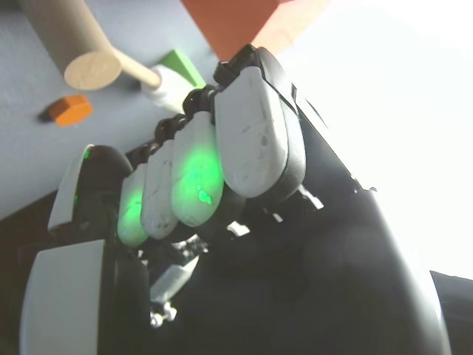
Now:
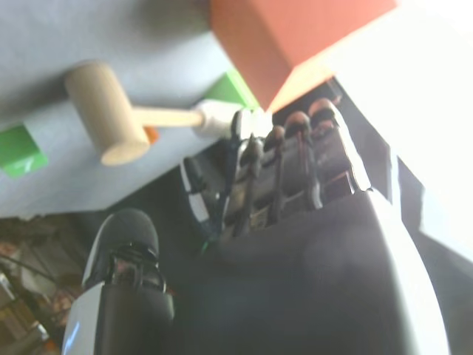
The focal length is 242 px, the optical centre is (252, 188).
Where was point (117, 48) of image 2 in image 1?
out of view
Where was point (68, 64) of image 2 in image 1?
out of view
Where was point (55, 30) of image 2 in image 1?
out of view
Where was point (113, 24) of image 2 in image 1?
out of view
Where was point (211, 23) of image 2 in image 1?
out of view
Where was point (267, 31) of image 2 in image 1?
out of view
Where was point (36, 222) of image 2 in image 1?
out of view
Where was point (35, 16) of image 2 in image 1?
out of view
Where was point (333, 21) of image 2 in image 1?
out of view
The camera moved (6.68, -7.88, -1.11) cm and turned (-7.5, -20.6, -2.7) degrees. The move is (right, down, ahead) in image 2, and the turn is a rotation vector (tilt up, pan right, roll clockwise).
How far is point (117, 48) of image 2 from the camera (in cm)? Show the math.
Same point in image 1: out of view, so can't triangulate
Estimated depth: about 19.5 cm
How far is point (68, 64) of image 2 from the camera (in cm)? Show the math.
Same point in image 1: out of view, so can't triangulate
Estimated depth: about 17.8 cm
